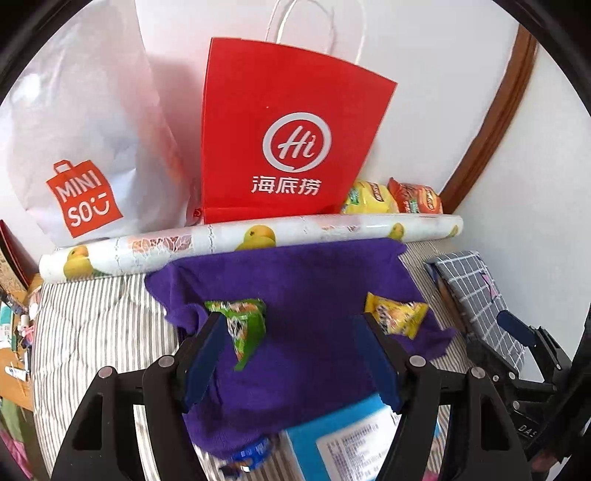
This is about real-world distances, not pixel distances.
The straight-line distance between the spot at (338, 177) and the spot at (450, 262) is 29.4 centimeters.
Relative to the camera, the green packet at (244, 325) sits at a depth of 20.4 centimeters.
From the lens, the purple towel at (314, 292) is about 30.1 centimeters away.
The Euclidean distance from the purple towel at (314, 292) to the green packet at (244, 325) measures 12.4 centimeters.
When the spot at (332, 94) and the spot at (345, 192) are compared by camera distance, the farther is the spot at (345, 192).
